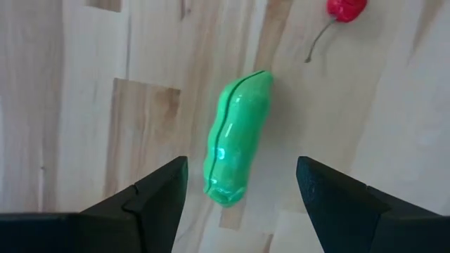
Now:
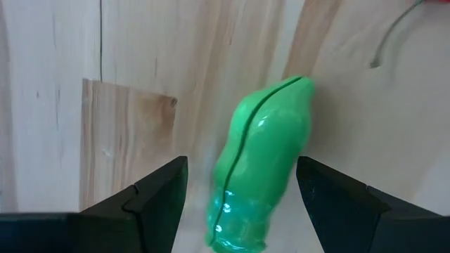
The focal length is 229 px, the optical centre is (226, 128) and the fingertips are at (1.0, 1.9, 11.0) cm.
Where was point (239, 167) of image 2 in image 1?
[224, 130]
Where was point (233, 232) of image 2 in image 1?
[224, 180]
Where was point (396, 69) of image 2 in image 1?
[325, 65]
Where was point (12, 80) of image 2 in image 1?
[64, 80]
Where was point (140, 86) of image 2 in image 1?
[155, 82]
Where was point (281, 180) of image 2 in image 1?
[254, 139]
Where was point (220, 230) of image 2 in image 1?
[215, 182]
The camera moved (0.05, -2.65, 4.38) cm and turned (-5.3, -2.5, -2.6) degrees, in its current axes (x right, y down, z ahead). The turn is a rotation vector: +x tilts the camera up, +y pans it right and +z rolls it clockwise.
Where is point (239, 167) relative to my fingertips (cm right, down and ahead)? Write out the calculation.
In image 1: (224, 130)
Lens distortion: small
Corrected for the turn = (224, 130) rotated by (5.3, 2.5, 2.6) degrees = (234, 109)
Disparity in y = 109 - 167 = -58 px
Pixels from centre = 109 - 128 = -19 px
Depth = (focal length × move down - pixels from centre × move ahead) / disparity = (229 × (-2.65) - (-19) × 4.38) / (-58) = (-606.85 - (-83.22)) / (-58) = -523.63 / (-58) = 9.0 cm
Right of the camera = (x - centre x) × depth / focal length = (239 - 226) × 9.0 / 229 = 0.5 cm
Down from the camera = (y - centre y) × depth / focal length = (167 - 128) × 9.0 / 229 = 1.5 cm
Offset = (right, down, depth) - fingertips = (0.5, 1.5, 9.0) - (1.0, 1.9, 11.0) = (-0.5, -0.4, -2.0) cm
Is that point where the fingertips would close? yes
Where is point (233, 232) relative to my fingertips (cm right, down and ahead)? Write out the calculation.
In image 1: (224, 180)
Lens distortion: small
Corrected for the turn = (224, 180) rotated by (5.3, 2.5, 2.6) degrees = (232, 158)
Disparity in y = 158 - 232 = -74 px
Pixels from centre = 158 - 128 = 30 px
Depth = (focal length × move down - pixels from centre × move ahead) / disparity = (229 × (-2.65) - 30 × 4.38) / (-74) = (-606.85 - 131.4) / (-74) = -738.25 / (-74) = 10.0 cm
Right of the camera = (x - centre x) × depth / focal length = (233 - 226) × 10.0 / 229 = 0.3 cm
Down from the camera = (y - centre y) × depth / focal length = (232 - 128) × 10.0 / 229 = 4.5 cm
Offset = (right, down, depth) - fingertips = (0.3, 4.5, 10.0) - (1.0, 1.9, 11.0) = (-0.7, 2.6, -1.0) cm
Is that point where the fingertips would close? no
